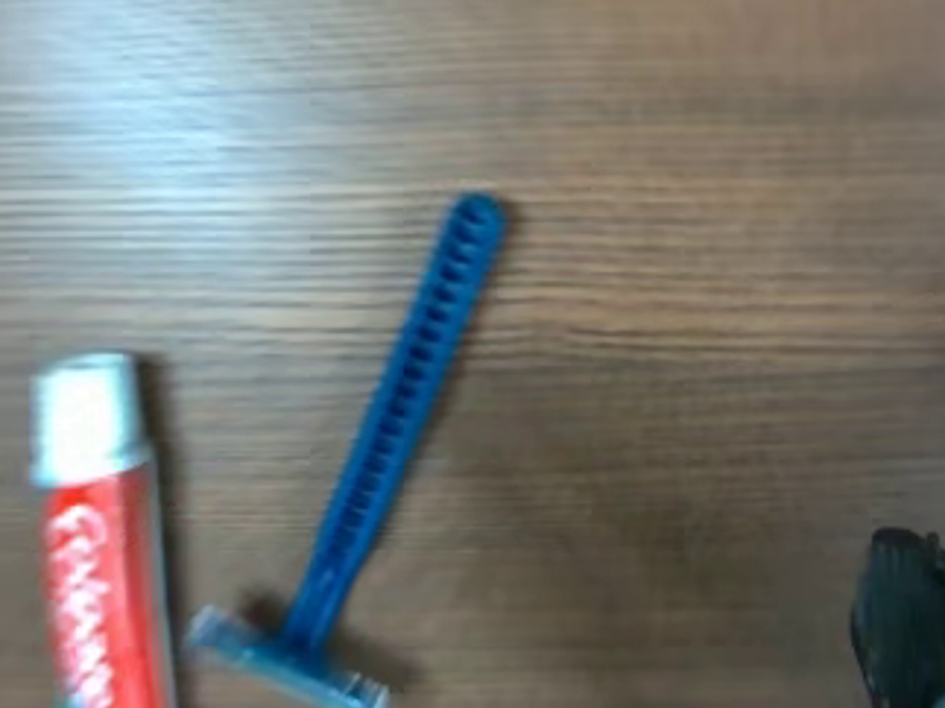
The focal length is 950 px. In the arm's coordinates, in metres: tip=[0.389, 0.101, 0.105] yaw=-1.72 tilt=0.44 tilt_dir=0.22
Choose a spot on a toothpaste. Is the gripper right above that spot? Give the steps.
Toothpaste: at (95, 472)
Going straight down, the gripper lands at: (487, 366)
Offset right in the picture ≈ -0.083 m
Offset up in the picture ≈ -0.024 m
Picture right, in the arm's axes = (cos(yaw), sin(yaw)) = (cos(-1.72), sin(-1.72)) = (-0.149, -0.989)
Picture up, in the arm's axes = (-sin(yaw), cos(yaw)) = (0.989, -0.149)
Move = offset right × picture right + offset up × picture up = -0.083 × (-0.149, -0.989) + (-0.024) × (0.989, -0.149) = (-0.011, 0.086) m
Goal = tip + move = (0.389, 0.101) + (-0.011, 0.086) = (0.378, 0.187) m
Length of the move = √((-0.011)² + 0.086²) = 0.087 m
Lined up (within 0.02 m)? 0.087 ≥ 0.02, so no
